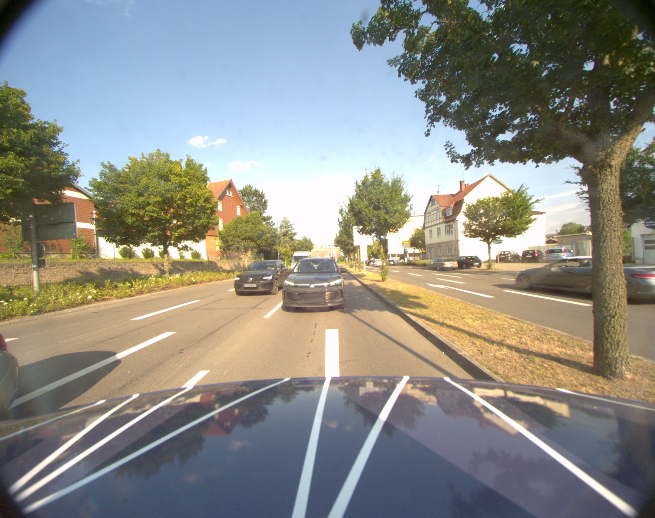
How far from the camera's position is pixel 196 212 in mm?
15706

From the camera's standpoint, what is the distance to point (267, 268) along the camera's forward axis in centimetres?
1343

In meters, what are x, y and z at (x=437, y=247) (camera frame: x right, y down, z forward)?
(18.38, -2.44, 39.07)

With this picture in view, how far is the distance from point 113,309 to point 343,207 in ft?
65.7

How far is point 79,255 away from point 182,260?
334 inches

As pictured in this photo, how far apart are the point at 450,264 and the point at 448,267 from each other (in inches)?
15.1

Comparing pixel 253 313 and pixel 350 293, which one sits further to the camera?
pixel 350 293

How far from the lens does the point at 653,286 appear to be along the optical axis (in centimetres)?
581

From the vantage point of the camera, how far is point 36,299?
325 inches

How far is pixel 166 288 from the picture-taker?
1305 cm

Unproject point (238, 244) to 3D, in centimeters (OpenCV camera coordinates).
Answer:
(-978, -185, 2498)

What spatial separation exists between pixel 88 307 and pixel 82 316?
110cm

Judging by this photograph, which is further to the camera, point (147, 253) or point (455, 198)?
point (455, 198)

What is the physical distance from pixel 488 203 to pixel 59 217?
1087 inches

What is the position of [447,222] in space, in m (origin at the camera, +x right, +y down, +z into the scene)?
(17.83, -5.93, 34.66)

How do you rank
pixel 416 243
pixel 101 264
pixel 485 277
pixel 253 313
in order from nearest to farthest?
pixel 253 313, pixel 485 277, pixel 101 264, pixel 416 243

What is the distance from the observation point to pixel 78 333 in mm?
5823

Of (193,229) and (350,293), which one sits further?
(193,229)

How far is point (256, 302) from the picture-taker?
9.61 metres

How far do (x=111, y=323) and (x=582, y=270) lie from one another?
1499cm

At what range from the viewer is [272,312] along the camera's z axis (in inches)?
299

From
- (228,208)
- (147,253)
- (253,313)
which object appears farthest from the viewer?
(228,208)

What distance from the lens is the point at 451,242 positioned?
34486 millimetres
